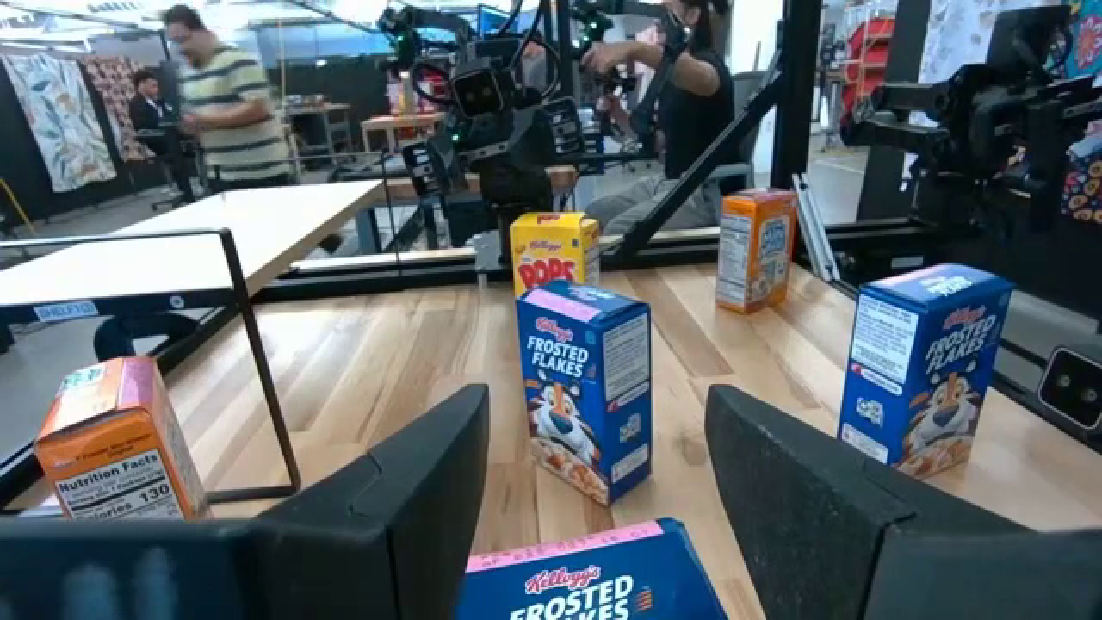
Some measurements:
**Which side of the image would the yellow cereal box located at column 557, row 238 move toward on its way to the orange box located at column 760, row 209, the left or the right?**
right

**To head to the blue box located at column 622, row 574, should the yellow cereal box located at column 557, row 238 move down or up in the image?**
down

**In this photo, which way must the blue box located at column 622, row 574 travel vertically to reach the orange box located at column 760, row 209: up or down?**
up

